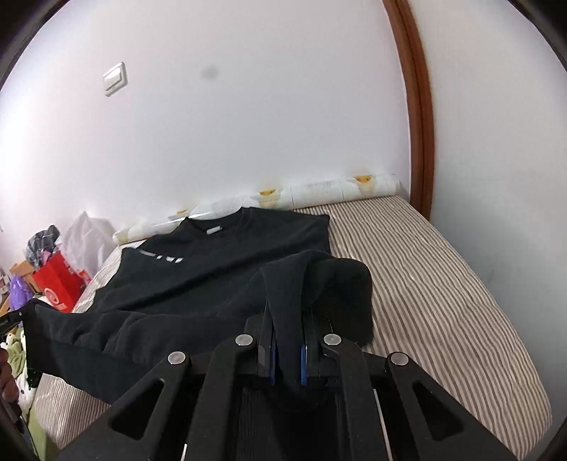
The point at (251, 94) is at a depth of 18.0 inches.
distance from the striped mattress at (443, 284) to the point at (287, 102) is roughly 20.6 inches
In this image, the depth of the striped mattress at (443, 284) is roughly 10.7 inches.
